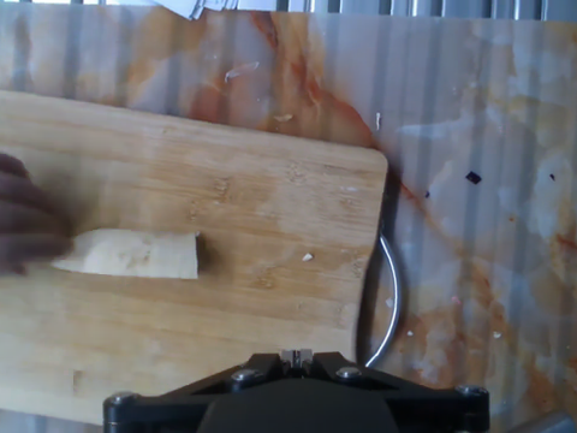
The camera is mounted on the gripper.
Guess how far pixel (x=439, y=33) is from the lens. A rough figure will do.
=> Roughly 42 cm.
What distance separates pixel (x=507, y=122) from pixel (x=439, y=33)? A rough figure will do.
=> Roughly 9 cm in a straight line.
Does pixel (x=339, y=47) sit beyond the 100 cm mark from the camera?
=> no
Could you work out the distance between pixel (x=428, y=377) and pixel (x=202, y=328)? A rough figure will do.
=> About 18 cm, straight-line.
